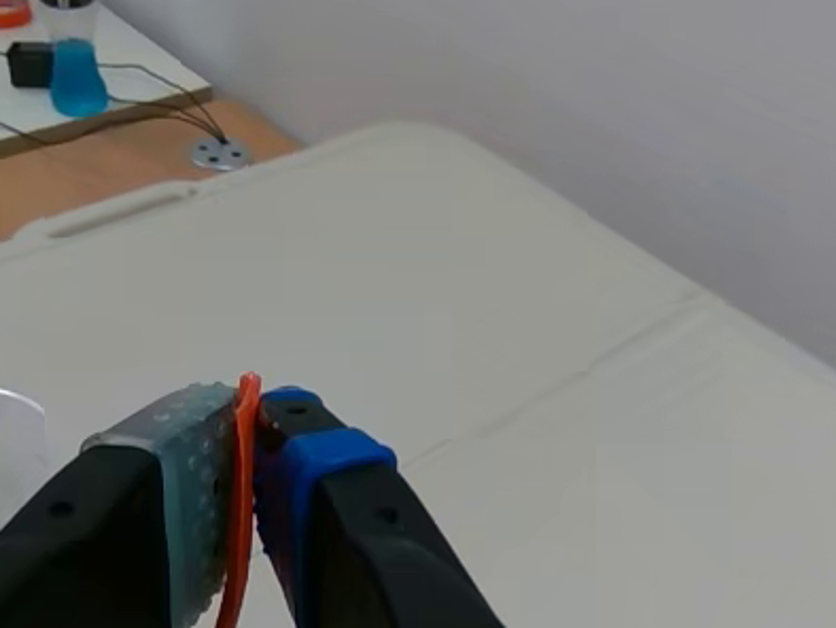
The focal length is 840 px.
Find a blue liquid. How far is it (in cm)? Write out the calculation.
Position in the image: (77, 85)
Endpoints: (79, 41), (79, 117)
Size in the image = 117 - 41 = 76 px
Physical size ≈ 8.8 cm
Distance from the camera = focal length × physical size / size in the image = 840 × 8.8 / 76 = 97.3 cm
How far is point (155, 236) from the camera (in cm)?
52.2
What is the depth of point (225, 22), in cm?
104.5
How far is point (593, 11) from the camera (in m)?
0.648
